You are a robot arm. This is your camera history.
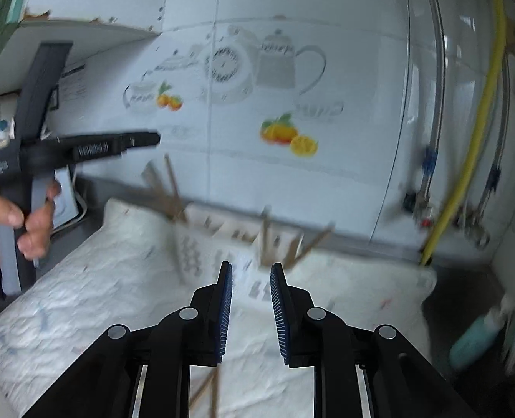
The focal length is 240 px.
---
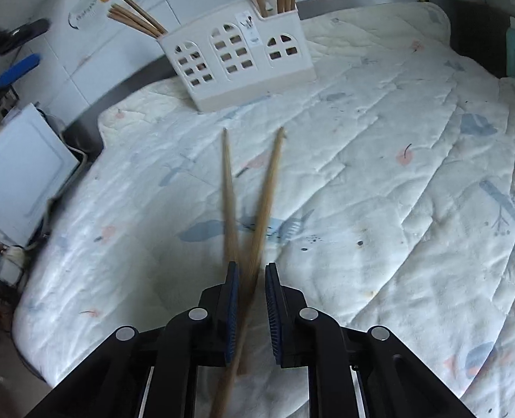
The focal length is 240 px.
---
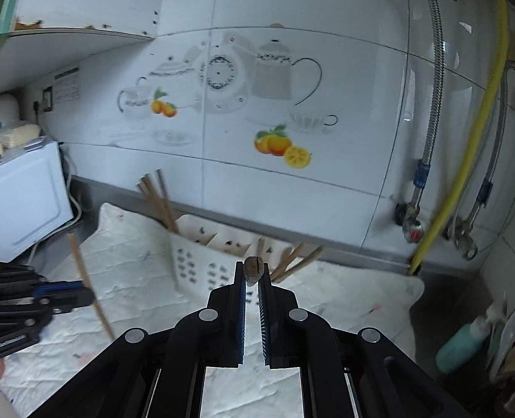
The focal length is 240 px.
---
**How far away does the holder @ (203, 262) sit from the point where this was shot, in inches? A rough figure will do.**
14

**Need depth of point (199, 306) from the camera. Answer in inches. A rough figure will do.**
16

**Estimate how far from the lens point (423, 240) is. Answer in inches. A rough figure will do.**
14

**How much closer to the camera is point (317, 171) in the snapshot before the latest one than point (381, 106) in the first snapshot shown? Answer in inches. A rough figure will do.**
5

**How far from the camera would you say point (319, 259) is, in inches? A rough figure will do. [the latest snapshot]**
17

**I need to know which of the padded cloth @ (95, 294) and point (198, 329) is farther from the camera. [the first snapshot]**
padded cloth @ (95, 294)

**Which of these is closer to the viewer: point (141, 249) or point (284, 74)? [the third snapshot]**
point (284, 74)

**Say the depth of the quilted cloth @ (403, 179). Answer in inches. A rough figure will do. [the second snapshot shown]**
5

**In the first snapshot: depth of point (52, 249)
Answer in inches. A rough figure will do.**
18

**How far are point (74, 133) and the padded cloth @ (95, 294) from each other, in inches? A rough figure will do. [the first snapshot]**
20

